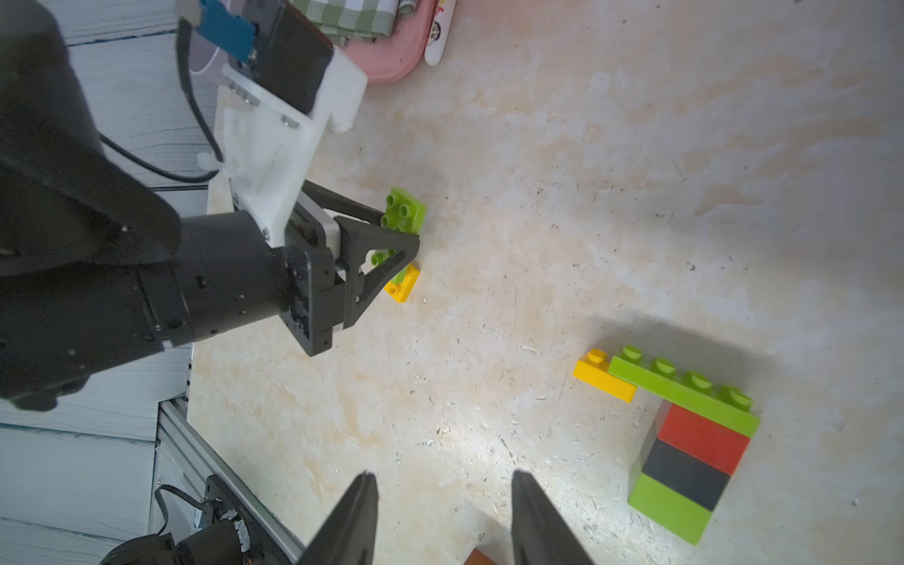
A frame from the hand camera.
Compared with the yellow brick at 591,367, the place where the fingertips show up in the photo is lower.
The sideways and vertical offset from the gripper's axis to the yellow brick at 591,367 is 82 millimetres right and 26 millimetres down.
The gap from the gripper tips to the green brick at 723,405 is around 144 millimetres.
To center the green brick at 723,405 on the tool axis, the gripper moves 132 millimetres right and 22 millimetres down.
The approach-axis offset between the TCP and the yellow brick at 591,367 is 85 millimetres.
